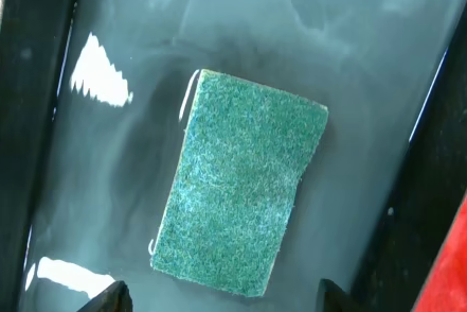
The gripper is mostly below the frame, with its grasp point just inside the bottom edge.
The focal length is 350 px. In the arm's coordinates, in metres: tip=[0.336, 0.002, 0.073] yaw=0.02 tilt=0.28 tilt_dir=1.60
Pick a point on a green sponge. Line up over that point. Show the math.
Green sponge: pixel (255, 128)
Spot straight below the gripper: (222, 234)
Offset right in the picture ≈ 0.013 m
Offset up in the picture ≈ 0.045 m
Picture right, in the arm's axes = (cos(yaw), sin(yaw)) = (cos(0.02), sin(0.02)) = (1.000, 0.020)
Picture up, in the arm's axes = (-sin(yaw), cos(yaw)) = (-0.020, 1.000)
Move = offset right × picture right + offset up × picture up = 0.013 × (1.000, 0.020) + 0.045 × (-0.020, 1.000) = (0.012, 0.045) m
Target = tip + move = (0.336, 0.002) + (0.012, 0.045) = (0.348, 0.047) m
Length of the move = √(0.012² + 0.045²) = 0.047 m
Lined up already (within 0.02 m)? 0.047 ≥ 0.02, so no
